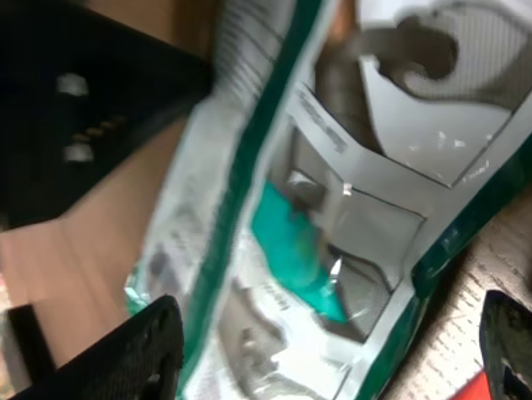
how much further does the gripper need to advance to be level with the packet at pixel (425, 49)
1.6 centimeters.
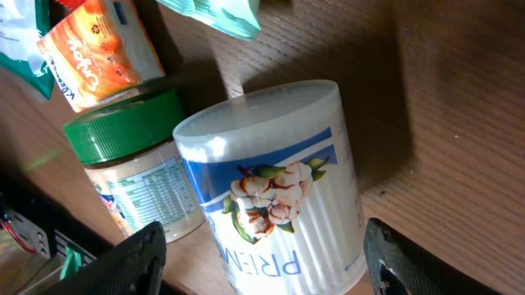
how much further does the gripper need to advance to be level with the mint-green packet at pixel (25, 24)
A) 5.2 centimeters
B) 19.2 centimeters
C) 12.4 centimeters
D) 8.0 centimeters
C) 12.4 centimeters
